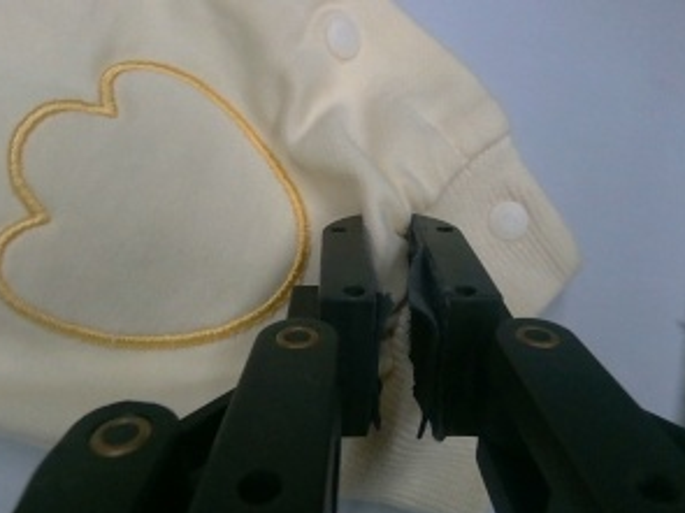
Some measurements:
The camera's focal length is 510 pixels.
(1) Would a small pan to the right move the cloth near (119,152) closer to the edge of the picture?
Solution: yes
(2) Which vertical edge of the picture, right or left, is furthest from the gold stitched heart?
Solution: right
(3) Compared with the left side of the image, does the right side show less or more of the cloth near (119,152)?
Solution: less
